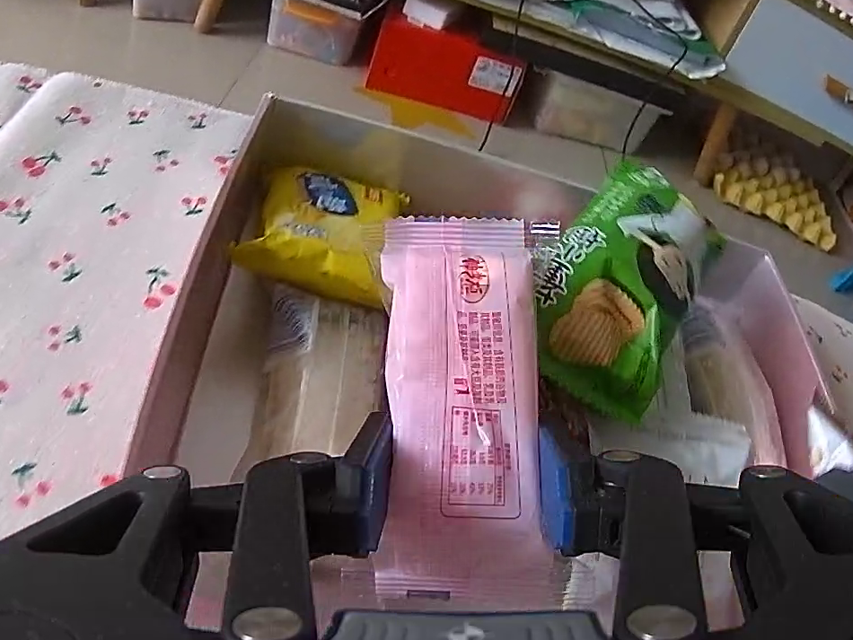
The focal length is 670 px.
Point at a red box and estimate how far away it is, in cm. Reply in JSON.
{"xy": [443, 68], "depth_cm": 94.6}
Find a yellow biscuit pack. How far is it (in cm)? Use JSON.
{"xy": [317, 239], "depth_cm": 21.4}
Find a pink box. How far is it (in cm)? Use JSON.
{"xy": [200, 293], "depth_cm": 18.8}
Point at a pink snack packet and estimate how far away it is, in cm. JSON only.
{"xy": [461, 373], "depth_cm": 14.5}
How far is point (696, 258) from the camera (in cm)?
22.2
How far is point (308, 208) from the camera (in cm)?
23.0
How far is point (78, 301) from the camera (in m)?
0.205
